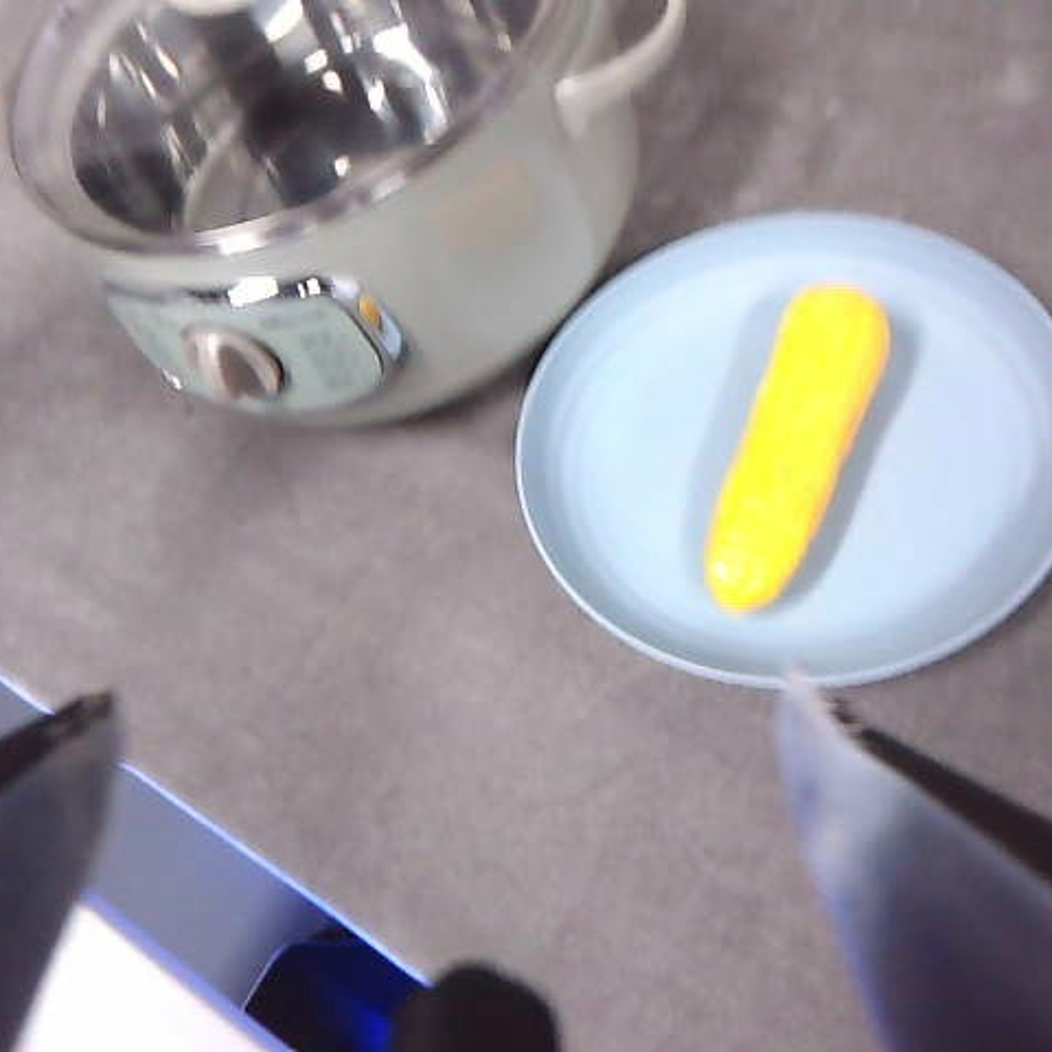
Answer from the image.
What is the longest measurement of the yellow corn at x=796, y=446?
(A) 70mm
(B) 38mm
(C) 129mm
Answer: C
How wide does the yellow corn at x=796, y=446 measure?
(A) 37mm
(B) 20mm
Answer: A
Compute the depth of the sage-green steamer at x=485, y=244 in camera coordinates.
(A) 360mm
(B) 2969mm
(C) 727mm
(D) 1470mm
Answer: A
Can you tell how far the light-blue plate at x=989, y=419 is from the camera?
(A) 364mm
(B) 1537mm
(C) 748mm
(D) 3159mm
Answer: A
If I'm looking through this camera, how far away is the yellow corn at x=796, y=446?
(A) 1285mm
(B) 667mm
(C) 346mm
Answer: C
